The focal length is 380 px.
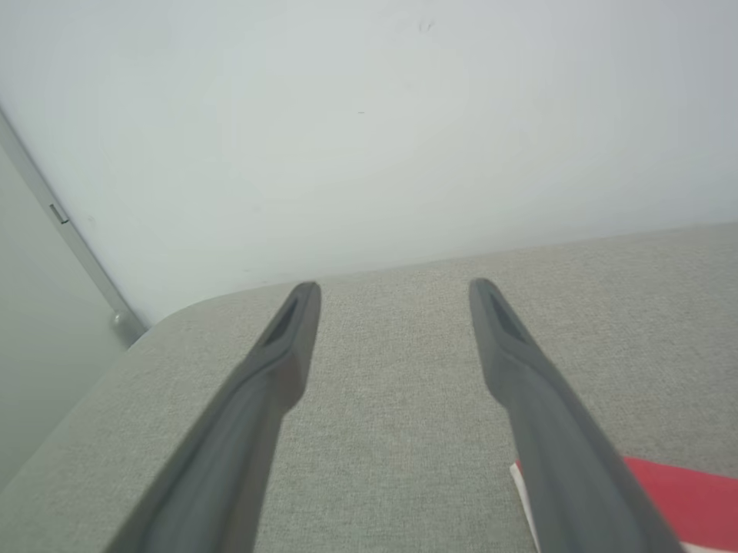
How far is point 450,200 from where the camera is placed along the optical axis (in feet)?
1.897

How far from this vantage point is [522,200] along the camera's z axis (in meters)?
0.560

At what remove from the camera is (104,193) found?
2.204 ft

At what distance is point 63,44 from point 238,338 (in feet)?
1.679

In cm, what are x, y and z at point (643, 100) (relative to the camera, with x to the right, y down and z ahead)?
(37.6, -24.3, 46.0)

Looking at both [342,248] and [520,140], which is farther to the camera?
[342,248]

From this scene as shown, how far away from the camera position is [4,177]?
0.609 meters

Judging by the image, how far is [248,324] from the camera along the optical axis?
42.8 cm

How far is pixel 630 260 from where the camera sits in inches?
13.75

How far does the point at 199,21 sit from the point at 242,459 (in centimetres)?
60.8

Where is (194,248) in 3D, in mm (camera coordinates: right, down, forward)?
(-308, -51, 706)

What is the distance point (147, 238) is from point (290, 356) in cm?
73.5

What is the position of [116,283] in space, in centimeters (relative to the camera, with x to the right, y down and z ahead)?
(-48.7, 1.4, 78.1)

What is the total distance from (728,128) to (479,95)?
1.188ft

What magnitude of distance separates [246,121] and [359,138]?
0.168m

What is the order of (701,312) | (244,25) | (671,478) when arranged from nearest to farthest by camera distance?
(671,478)
(701,312)
(244,25)

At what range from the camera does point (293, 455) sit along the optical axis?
260mm

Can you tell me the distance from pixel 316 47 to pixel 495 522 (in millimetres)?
551

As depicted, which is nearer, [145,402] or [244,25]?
[145,402]

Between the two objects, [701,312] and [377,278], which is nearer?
[701,312]

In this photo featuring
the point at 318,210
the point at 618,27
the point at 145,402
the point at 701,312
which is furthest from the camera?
the point at 318,210

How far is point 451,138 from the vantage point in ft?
1.741

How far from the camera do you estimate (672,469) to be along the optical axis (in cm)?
17.8
